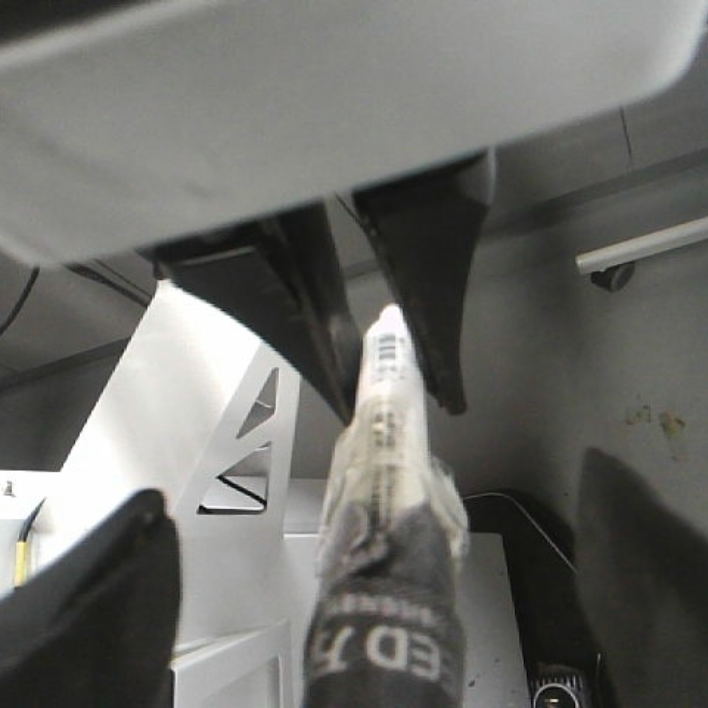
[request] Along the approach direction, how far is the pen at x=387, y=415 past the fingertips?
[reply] Close to 3.4 cm.
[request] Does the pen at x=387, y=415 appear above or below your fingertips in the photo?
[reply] The pen at x=387, y=415 appears above the fingertips in the photo.
